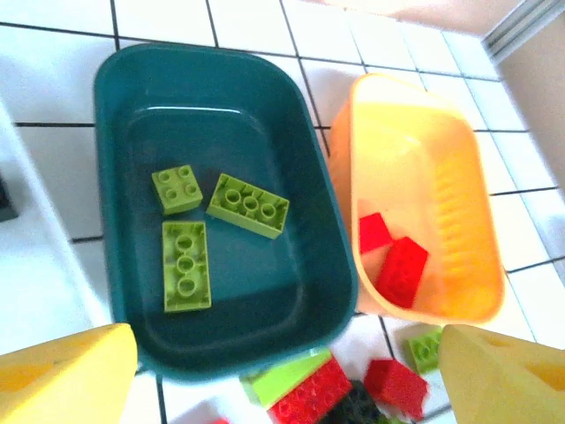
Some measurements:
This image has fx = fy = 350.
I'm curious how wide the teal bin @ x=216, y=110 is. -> About 6.4in.
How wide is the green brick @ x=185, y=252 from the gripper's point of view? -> Approximately 1.2in.
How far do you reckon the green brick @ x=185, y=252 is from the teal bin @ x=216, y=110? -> Close to 5.9in.
